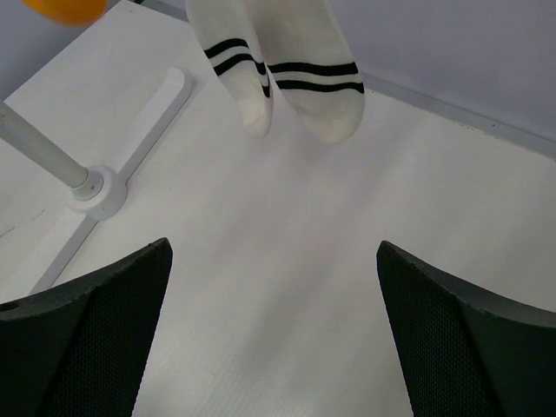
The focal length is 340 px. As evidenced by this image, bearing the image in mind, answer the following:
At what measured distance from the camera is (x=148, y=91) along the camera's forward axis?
1.494 feet

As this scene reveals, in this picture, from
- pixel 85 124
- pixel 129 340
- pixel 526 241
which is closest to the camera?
pixel 129 340

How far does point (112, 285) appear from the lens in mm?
97

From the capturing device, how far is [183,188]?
377 millimetres

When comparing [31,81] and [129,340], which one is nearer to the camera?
[129,340]

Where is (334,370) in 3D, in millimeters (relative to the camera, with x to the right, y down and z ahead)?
(46, 133, 277)

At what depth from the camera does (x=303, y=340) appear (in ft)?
0.95

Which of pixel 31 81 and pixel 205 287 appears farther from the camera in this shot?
pixel 31 81

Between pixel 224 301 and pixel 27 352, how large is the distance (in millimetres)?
258

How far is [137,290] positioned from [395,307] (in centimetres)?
9.2

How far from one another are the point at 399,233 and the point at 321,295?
9.4cm

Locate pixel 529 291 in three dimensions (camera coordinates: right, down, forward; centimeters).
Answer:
(20.9, 7.0, 28.1)

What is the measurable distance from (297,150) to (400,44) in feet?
0.52

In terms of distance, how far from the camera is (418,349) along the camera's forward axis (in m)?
0.11

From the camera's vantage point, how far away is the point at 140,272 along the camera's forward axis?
0.380ft

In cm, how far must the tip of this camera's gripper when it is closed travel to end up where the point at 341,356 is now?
17.7

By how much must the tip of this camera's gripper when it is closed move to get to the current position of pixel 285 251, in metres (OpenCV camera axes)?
(0.009, 0.024, 0.178)

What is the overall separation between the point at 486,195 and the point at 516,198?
0.03 m

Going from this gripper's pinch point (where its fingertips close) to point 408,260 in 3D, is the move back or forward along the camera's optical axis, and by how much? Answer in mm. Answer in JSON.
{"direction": "back", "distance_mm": 32}

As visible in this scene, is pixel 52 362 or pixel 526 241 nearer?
pixel 52 362

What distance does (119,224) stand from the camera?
37.1cm

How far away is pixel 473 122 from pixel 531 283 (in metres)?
0.18

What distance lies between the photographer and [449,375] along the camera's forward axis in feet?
0.29

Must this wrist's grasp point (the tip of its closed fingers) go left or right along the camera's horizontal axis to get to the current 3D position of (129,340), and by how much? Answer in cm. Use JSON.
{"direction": "left", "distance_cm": 4.5}

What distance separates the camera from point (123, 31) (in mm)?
523

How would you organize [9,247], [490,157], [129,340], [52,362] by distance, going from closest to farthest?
[52,362] → [129,340] → [490,157] → [9,247]

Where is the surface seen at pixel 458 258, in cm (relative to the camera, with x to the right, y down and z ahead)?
(15.9, 4.5, 30.1)
